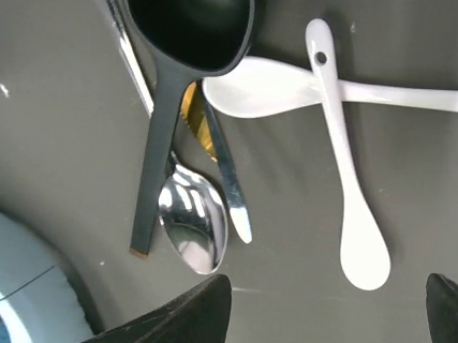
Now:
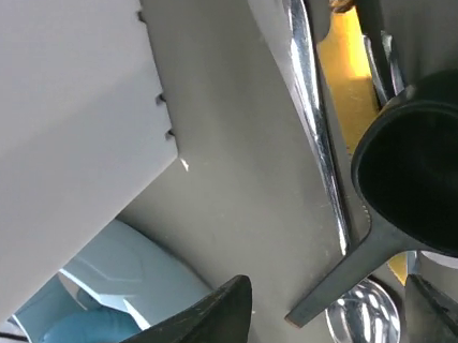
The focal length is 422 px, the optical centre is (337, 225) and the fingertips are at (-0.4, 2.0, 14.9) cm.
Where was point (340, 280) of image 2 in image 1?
[157, 156]
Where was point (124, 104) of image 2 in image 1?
out of view
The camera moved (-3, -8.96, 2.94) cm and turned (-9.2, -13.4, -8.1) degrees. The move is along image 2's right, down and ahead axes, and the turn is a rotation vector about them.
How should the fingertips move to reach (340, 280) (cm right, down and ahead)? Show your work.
Match in image 1: (157, 156)
Lens distortion: small
Without the rotation = (157, 156) rotated by (9.2, 13.4, 8.1) degrees = (275, 73)
Shift in y = 73 - 280 = -207 px
Pixels from centre = 73 - 225 = -152 px
Depth = (focal length * move down - pixels from centre * move ahead) / shift = (422 * (-8.96) - (-152) * 2.94) / (-207) = (-3781.12 - (-446.88)) / (-207) = -3334.24 / (-207) = 16.1 cm
Right of the camera = (x - centre x) * depth / focal length = (340 - 337) * 16.1 / 422 = 0.1 cm
Down from the camera = (y - centre y) * depth / focal length = (280 - 225) * 16.1 / 422 = 2.1 cm
From the fingertips = (right, down, depth) - fingertips = (0.1, 2.1, 16.1) - (-0.4, 2.0, 14.9) = (0.5, 0.1, 1.2) cm
Is that point where the fingertips would close? maybe
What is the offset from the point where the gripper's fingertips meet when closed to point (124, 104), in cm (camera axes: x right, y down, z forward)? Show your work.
Match in image 1: out of view, so can't triangulate
Estimated depth ~ 14.3 cm
Right of the camera = (x - centre x) * depth / focal length = (124 - 337) * 14.3 / 422 = -7.2 cm
Down from the camera = (y - centre y) * depth / focal length = (104 - 225) * 14.3 / 422 = -4.1 cm
From the fingertips = (right, down, depth) - fingertips = (-7.2, -4.1, 14.3) - (-0.4, 2.0, 14.9) = (-6.8, -6.1, -0.6) cm
Is that point where the fingertips would close? no
